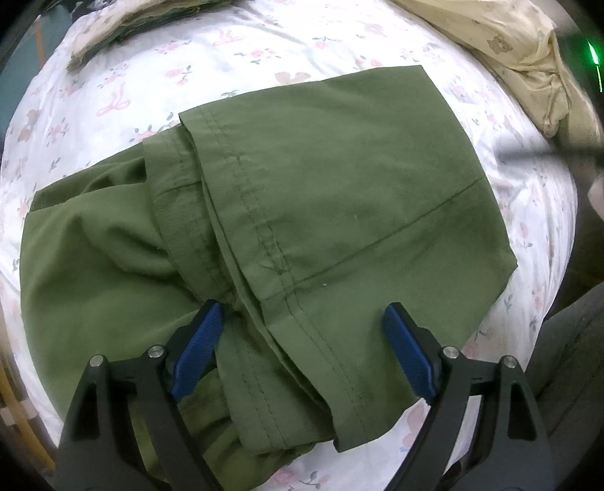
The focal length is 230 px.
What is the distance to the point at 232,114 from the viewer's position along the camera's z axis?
130mm

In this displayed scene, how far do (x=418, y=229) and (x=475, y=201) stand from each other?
77 mm

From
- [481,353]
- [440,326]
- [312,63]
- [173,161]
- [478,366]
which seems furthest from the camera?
[312,63]

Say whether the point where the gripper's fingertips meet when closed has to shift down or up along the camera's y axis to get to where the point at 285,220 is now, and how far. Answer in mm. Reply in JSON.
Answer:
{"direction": "up", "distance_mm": 47}

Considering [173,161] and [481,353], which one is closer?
[173,161]

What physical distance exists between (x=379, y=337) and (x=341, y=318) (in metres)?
0.03

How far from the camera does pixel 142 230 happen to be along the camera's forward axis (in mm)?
111

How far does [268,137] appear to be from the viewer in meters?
0.13

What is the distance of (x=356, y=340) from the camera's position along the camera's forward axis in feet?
0.40

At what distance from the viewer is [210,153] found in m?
0.12

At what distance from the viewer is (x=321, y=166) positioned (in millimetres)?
137

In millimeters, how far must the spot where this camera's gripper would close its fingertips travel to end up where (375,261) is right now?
51

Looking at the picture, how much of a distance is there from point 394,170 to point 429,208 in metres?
0.04

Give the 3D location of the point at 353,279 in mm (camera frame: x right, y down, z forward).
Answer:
(30, 22, 135)

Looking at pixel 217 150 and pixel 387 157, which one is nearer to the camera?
pixel 217 150

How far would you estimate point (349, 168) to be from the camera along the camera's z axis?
141mm

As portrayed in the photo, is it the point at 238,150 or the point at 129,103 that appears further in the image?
the point at 129,103

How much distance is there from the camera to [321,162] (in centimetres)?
13.8

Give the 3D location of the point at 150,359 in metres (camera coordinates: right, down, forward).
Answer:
(-0.056, 0.043, 0.064)

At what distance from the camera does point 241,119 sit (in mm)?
131

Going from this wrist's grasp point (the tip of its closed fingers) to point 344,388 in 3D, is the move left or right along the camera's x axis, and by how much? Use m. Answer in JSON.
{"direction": "right", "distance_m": 0.022}

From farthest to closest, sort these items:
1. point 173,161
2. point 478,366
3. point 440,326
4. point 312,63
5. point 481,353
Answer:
point 312,63, point 481,353, point 440,326, point 173,161, point 478,366

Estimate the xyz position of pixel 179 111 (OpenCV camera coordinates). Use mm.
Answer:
(-118, -126, 174)

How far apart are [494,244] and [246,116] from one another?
0.783ft

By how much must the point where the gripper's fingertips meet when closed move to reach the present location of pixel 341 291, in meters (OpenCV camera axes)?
(0.022, -0.007, 0.001)

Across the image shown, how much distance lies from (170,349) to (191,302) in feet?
0.18

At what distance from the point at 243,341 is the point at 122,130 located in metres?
0.23
